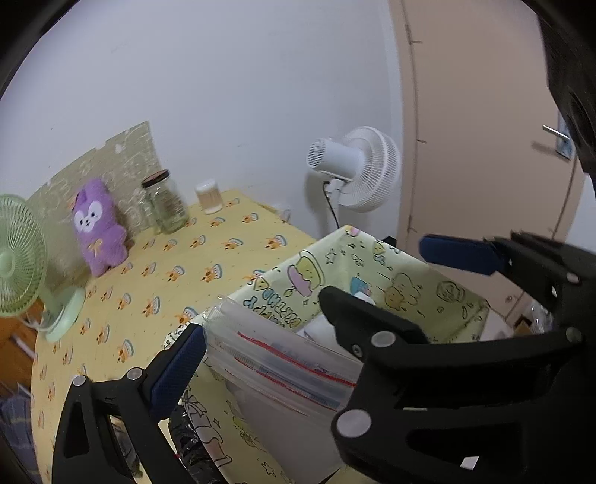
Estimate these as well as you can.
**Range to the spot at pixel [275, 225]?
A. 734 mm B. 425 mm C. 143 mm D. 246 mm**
B

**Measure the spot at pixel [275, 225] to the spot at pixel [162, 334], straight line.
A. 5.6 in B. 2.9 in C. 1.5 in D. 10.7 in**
D

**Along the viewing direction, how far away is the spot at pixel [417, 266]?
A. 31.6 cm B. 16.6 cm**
B

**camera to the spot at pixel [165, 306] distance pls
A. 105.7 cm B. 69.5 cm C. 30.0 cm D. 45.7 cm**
C

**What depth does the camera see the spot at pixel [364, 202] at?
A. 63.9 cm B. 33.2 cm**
A

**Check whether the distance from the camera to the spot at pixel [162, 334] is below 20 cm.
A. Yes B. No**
B

